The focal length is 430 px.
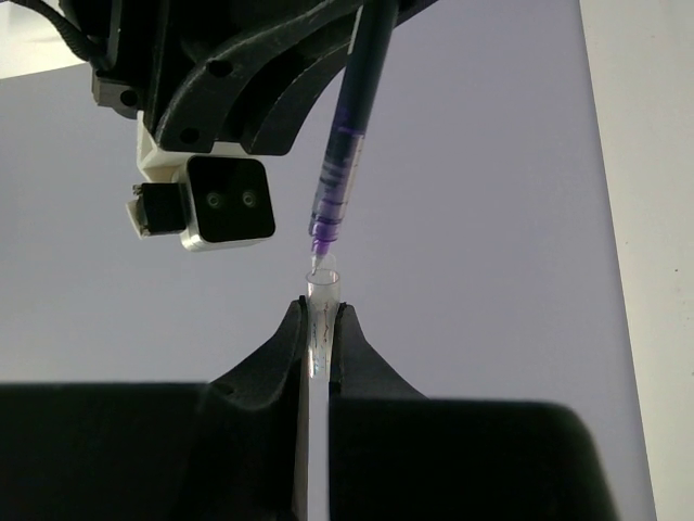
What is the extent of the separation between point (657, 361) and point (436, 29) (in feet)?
1.95

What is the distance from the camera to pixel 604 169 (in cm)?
59.4

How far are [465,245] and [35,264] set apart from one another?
77.4 cm

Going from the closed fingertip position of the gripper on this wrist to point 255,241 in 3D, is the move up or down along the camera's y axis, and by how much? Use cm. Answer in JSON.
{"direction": "up", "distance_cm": 2.8}

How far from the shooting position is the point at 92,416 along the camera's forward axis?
0.03m

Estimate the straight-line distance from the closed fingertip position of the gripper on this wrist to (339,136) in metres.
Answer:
0.06

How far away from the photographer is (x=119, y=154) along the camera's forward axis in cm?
78.0

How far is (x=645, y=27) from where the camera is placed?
17.62 inches

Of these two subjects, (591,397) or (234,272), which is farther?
(234,272)

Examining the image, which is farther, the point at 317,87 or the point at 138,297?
the point at 138,297

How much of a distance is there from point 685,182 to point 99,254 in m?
0.85

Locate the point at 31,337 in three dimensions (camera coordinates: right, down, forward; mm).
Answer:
(-560, 132, 750)

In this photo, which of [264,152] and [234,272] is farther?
[234,272]

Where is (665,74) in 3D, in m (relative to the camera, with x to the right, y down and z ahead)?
(0.317, -0.187, 0.416)

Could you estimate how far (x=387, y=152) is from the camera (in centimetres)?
69.2

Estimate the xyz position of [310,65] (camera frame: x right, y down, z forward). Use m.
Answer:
(-0.011, -0.065, 0.138)

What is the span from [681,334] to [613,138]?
271mm

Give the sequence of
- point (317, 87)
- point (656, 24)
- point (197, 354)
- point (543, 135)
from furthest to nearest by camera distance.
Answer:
point (197, 354) → point (543, 135) → point (656, 24) → point (317, 87)

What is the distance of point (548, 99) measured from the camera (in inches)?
25.44

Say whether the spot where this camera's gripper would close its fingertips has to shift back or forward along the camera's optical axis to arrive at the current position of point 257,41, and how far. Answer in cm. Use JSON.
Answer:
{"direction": "back", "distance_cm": 3.1}

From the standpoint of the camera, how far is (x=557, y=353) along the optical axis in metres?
0.58

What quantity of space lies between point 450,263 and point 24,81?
93.7 cm

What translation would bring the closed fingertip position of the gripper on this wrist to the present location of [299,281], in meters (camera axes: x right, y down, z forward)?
(-0.065, 0.011, 0.518)

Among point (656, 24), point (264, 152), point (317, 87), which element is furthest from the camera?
point (656, 24)

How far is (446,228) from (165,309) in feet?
1.57

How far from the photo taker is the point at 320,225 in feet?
0.41

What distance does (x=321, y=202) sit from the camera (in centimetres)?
12.1
